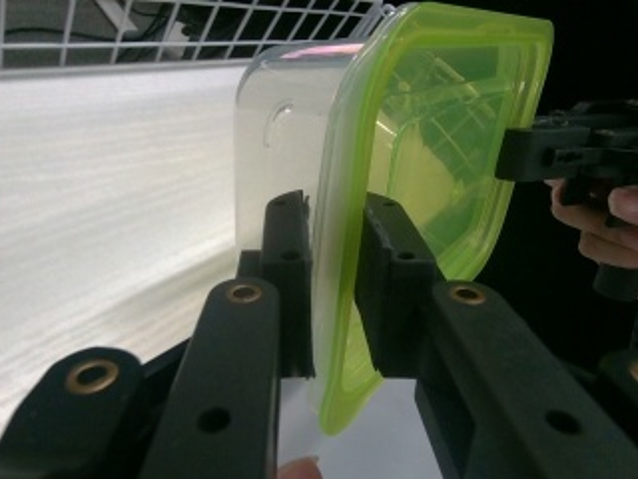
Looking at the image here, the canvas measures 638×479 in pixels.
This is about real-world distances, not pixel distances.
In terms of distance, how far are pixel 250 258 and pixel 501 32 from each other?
131mm

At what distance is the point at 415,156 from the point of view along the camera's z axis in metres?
0.188

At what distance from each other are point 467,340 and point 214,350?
37 mm

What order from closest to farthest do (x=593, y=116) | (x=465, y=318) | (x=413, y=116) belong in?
(x=465, y=318), (x=413, y=116), (x=593, y=116)

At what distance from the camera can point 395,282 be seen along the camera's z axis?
8.2cm

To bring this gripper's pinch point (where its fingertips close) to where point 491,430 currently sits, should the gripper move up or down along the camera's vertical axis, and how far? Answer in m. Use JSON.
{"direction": "down", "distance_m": 0.029}

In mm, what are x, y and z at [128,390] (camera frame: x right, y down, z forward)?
(-25, 20, 56)

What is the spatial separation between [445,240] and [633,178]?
8.8 cm

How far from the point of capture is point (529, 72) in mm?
192

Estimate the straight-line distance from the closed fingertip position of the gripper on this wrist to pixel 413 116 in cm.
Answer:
9.1

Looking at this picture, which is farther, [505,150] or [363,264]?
[505,150]

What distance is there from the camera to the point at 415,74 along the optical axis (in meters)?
0.166

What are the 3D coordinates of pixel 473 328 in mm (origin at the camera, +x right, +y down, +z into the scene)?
(24, 14, 69)

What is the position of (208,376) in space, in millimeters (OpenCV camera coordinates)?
(-15, 18, 56)

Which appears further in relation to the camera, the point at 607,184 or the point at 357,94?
the point at 607,184

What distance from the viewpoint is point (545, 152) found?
0.653 feet

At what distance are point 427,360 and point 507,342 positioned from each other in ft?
0.061

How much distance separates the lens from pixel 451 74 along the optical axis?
0.564 feet

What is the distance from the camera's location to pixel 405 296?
8.3cm

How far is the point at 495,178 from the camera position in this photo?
0.214m

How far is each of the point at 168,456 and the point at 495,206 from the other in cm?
20.8

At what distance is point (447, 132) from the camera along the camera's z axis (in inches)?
7.43

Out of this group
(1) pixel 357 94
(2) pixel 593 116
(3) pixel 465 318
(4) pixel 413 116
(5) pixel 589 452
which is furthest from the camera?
(2) pixel 593 116

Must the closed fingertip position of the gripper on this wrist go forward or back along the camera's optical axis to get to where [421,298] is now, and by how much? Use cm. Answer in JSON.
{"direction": "back", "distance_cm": 2.5}

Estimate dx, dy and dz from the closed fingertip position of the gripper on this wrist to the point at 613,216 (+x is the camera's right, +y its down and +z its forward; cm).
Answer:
(16.1, -0.8, 13.5)

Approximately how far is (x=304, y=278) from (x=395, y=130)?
0.113 meters

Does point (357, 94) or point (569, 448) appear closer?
point (569, 448)
